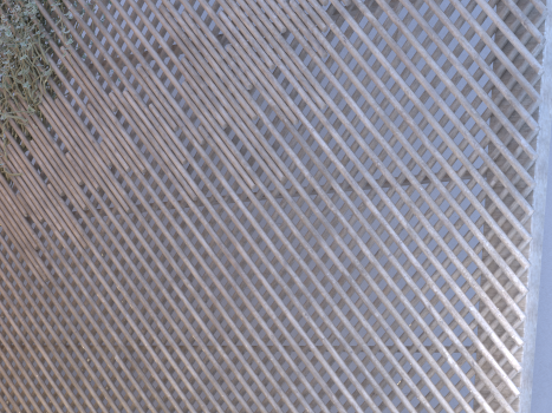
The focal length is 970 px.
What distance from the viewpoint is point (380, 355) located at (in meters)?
6.46

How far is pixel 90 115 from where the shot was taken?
657cm

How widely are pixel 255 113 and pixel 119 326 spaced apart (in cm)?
148

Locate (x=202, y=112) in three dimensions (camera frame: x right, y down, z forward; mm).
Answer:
(-380, -441, 5999)

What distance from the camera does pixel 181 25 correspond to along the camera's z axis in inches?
243

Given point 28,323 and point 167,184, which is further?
point 28,323

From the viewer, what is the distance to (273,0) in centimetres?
577

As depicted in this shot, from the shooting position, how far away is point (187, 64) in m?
6.10

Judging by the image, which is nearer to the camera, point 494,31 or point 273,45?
point 494,31

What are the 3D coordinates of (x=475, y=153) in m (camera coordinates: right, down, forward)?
(0.92, -0.23, 4.95)

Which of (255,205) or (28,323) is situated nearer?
(255,205)

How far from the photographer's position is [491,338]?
15.3 feet

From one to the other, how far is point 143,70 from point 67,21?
0.68 meters

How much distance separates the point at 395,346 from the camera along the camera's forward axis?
5.06 m

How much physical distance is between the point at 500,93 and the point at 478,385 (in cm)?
126

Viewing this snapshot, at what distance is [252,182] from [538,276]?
168 centimetres

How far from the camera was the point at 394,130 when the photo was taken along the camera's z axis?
17.0ft

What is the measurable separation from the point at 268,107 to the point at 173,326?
1257mm

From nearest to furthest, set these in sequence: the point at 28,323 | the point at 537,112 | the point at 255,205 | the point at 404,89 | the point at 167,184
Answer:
1. the point at 537,112
2. the point at 404,89
3. the point at 255,205
4. the point at 167,184
5. the point at 28,323

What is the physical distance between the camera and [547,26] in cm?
489

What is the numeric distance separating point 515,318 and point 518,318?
0.35 feet

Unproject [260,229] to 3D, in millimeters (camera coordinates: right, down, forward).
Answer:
(-84, 118, 5643)

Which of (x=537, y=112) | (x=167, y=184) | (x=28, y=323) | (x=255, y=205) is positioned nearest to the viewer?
(x=537, y=112)
